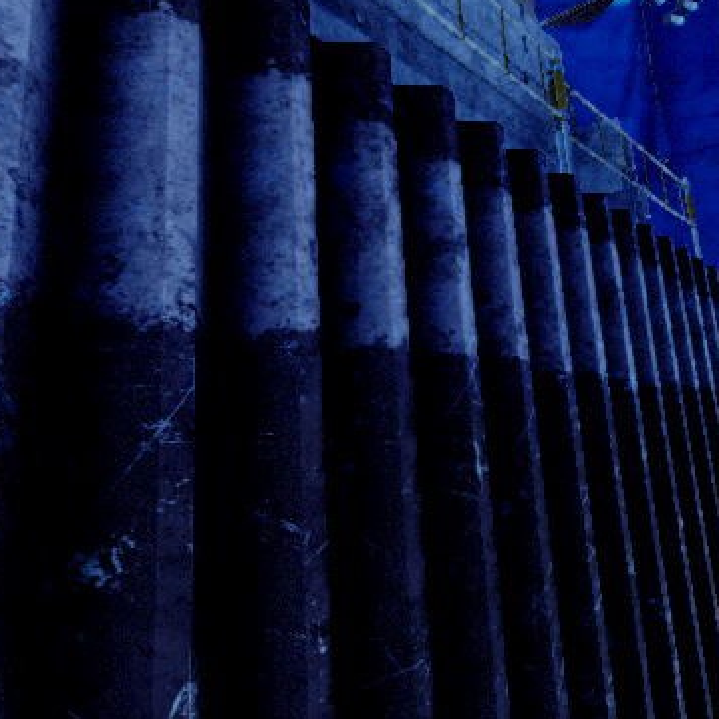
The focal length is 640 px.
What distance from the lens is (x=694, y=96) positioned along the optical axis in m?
24.5

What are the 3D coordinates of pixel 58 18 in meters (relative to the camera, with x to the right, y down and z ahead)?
(-0.79, -0.90, 1.47)

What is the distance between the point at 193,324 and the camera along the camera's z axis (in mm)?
1624

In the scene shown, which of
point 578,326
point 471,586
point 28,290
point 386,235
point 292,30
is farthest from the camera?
point 578,326

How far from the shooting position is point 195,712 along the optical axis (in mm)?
1623

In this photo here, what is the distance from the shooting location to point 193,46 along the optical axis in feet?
5.56

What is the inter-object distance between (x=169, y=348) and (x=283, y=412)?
18.3 inches

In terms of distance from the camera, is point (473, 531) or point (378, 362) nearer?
point (378, 362)

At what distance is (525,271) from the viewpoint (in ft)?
11.7

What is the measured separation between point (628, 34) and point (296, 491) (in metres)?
29.1

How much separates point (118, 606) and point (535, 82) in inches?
224

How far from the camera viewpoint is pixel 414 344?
270cm

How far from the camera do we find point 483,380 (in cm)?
309

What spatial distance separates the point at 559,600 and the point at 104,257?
2.78 metres

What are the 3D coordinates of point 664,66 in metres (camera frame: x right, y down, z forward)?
(11.39, -11.33, 25.09)

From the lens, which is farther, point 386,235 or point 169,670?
point 386,235

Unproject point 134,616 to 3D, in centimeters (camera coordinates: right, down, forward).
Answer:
(-52, 58, 147)

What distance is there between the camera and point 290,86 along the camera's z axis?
2.03 meters

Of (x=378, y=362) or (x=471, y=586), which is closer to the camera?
(x=378, y=362)

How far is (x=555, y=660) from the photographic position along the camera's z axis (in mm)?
3022

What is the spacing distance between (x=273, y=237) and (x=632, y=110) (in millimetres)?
27177

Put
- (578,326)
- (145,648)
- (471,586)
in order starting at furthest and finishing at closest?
(578,326), (471,586), (145,648)

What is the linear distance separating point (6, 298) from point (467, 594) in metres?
2.04
